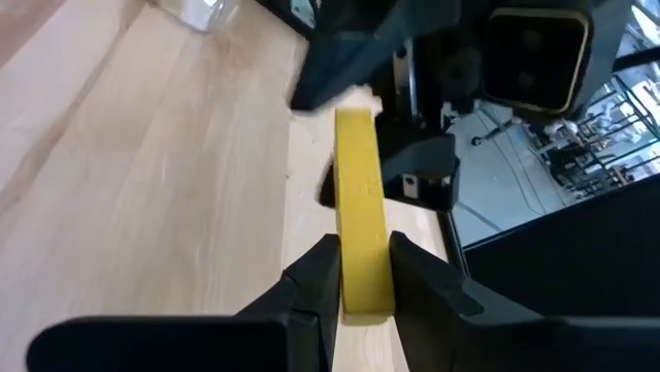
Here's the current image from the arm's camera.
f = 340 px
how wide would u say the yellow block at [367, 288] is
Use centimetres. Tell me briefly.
Just about 1.5 cm.

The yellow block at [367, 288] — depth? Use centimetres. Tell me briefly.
Looks like 9.1 cm.

